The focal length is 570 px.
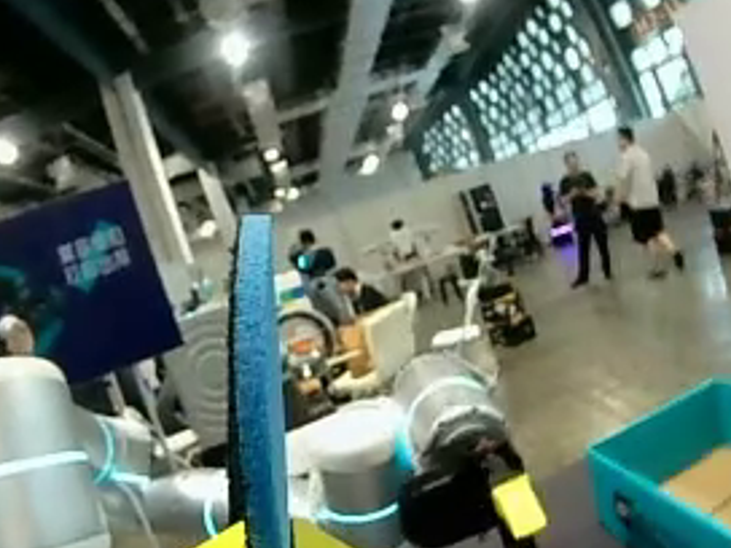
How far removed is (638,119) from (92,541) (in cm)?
810.6

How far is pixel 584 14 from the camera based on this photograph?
7037 mm

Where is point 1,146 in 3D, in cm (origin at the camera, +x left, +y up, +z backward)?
(413.9, 157.7, -546.8)

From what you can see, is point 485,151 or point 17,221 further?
point 485,151

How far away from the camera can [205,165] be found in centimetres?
686.4

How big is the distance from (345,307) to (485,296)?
6.362 ft

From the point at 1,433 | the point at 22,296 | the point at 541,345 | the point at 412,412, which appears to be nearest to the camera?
the point at 1,433

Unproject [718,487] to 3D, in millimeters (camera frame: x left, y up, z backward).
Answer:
(-586, -323, -739)

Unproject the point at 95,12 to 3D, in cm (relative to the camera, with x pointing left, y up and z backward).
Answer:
(260.9, 272.6, -482.3)

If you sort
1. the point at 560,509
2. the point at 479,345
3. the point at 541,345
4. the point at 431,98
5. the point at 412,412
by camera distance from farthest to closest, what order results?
the point at 431,98 > the point at 541,345 > the point at 479,345 > the point at 560,509 > the point at 412,412

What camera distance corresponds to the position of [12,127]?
5521 mm

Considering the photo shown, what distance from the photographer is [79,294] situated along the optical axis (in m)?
1.75

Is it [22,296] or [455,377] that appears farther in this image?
[22,296]

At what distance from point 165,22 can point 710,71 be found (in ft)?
19.43

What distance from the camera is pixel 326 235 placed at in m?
6.91

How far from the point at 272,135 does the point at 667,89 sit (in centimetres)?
528.9

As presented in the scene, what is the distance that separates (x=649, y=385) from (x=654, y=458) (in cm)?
251.8

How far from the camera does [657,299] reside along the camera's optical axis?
459.0cm

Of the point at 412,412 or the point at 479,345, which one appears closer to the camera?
the point at 412,412

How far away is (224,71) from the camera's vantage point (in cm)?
684.3

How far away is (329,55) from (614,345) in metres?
5.36

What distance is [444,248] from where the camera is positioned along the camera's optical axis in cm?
707.6

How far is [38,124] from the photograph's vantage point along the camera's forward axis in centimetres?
567.4
